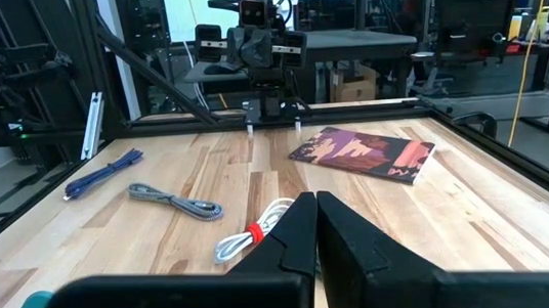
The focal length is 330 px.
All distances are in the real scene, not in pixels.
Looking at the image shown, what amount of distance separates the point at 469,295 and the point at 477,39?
2.565m

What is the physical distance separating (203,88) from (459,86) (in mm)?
3313

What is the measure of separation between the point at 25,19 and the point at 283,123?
2.663 m

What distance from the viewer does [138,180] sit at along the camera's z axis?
550 millimetres

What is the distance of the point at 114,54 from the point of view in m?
0.736

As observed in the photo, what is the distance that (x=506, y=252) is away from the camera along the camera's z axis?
1.093 feet

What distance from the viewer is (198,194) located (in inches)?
19.43

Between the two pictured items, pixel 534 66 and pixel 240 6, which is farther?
pixel 534 66

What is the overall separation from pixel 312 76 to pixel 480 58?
1689 mm

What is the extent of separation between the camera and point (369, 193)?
1.507ft

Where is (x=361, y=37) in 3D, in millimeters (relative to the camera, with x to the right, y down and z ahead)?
(330, -444, 1242)

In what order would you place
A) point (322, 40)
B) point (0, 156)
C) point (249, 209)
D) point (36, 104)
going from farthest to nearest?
point (0, 156), point (36, 104), point (322, 40), point (249, 209)

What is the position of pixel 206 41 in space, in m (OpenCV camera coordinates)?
(-0.114, -0.190, 0.560)

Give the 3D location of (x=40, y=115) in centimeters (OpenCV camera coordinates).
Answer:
(-176.9, -29.6, 255.5)

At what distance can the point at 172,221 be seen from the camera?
0.435 meters

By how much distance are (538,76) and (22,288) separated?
4.740 metres

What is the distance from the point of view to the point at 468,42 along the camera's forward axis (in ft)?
6.892

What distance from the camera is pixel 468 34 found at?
81.74 inches

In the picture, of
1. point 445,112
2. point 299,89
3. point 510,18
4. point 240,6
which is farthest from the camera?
point 510,18

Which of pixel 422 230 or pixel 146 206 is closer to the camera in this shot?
pixel 422 230

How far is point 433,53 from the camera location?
7.129 ft

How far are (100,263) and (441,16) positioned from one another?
2.279 meters

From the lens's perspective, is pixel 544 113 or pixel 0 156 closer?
pixel 0 156
